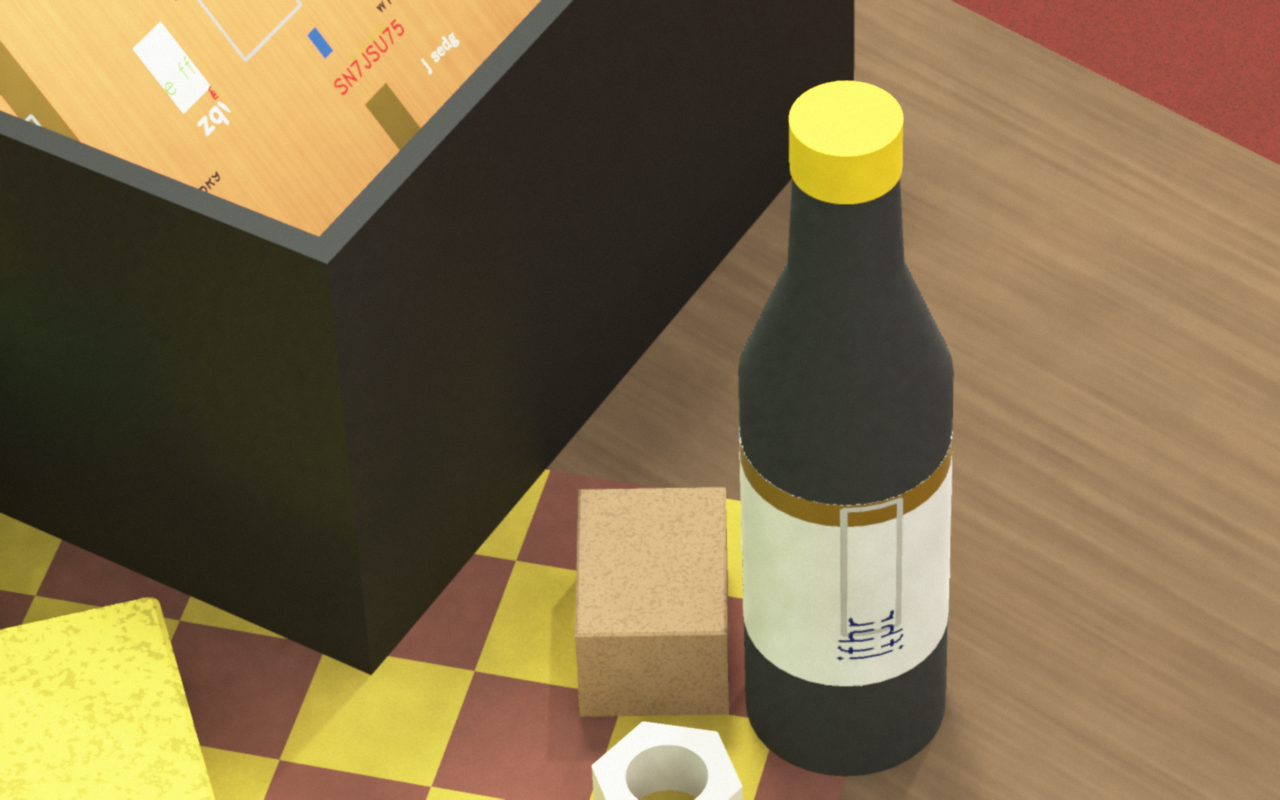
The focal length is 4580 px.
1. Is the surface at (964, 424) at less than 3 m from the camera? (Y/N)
Y
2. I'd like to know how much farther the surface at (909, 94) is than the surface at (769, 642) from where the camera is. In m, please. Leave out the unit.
0.24
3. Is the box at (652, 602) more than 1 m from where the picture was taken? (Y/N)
Y
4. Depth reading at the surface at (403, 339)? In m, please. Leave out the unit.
1.32
